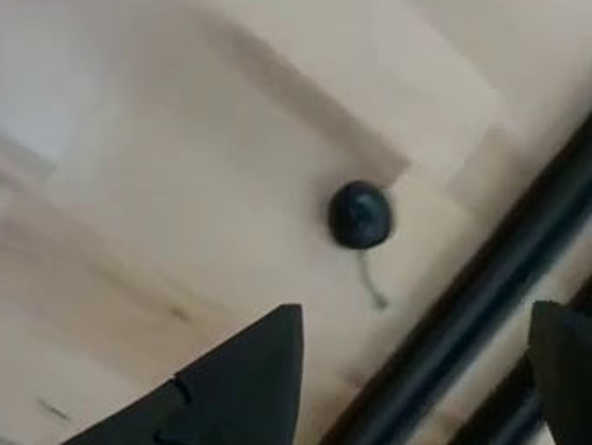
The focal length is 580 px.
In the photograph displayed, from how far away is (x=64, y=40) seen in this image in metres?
0.196

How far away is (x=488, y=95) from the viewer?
21.9 cm

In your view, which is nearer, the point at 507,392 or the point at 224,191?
the point at 224,191

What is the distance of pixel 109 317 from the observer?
0.738 ft

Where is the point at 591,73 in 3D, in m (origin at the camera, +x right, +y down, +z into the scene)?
(0.120, -0.061, 0.222)

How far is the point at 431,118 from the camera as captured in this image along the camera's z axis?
8.62 inches

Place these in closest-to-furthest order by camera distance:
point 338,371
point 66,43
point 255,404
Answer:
point 255,404
point 66,43
point 338,371

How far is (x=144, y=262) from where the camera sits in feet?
0.724

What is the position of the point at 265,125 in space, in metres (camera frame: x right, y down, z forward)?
(-0.010, -0.035, 0.212)

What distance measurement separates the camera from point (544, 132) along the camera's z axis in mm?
226

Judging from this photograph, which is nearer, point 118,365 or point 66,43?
point 66,43

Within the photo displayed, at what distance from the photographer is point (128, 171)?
21.1cm

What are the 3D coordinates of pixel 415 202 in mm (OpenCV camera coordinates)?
(48, -8, 228)

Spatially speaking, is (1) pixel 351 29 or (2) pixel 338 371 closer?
(1) pixel 351 29

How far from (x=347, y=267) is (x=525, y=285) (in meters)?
0.072

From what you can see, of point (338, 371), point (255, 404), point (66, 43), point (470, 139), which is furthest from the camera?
point (338, 371)

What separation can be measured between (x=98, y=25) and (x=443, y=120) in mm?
124

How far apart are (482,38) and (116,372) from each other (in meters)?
0.189

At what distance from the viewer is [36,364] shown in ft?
0.742

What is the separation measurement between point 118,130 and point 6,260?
0.060m

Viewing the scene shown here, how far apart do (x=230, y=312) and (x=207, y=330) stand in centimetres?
1.1

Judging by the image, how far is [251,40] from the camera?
0.667ft

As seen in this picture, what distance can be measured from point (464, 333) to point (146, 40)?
0.525ft
